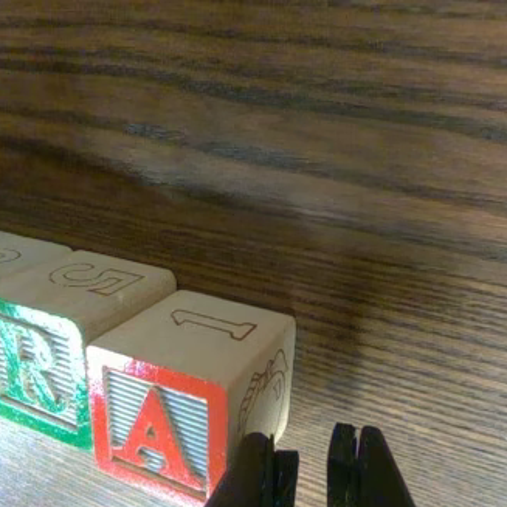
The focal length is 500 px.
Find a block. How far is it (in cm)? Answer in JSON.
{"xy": [193, 365], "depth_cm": 8.7}
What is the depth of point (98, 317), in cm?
9.6
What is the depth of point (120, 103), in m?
0.109
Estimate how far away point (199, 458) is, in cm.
9.0
